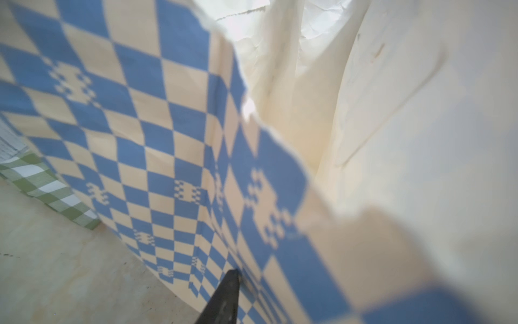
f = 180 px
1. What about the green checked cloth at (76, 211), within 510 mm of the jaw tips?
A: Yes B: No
A
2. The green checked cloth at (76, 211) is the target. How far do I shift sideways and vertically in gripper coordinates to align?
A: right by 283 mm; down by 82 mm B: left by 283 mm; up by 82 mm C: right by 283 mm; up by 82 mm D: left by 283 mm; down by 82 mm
D
